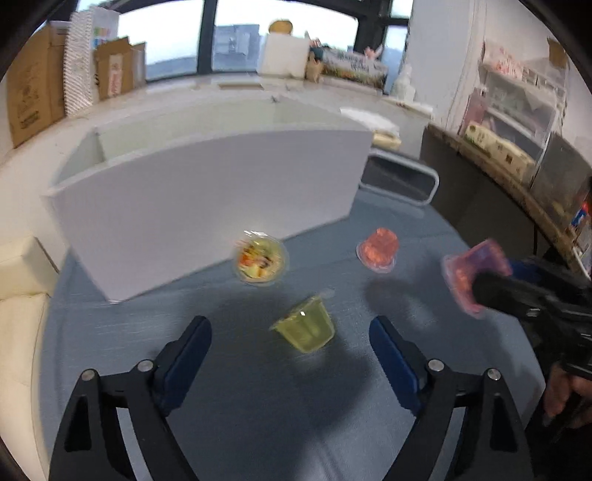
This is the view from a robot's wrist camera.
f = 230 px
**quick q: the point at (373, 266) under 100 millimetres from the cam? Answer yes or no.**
no

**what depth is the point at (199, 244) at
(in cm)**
17.5

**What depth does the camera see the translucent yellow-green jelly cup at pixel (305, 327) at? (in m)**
0.148

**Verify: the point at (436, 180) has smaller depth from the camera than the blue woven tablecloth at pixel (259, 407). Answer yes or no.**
no

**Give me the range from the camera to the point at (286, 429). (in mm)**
118

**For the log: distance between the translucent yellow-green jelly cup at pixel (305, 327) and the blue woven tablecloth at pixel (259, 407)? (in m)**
0.065

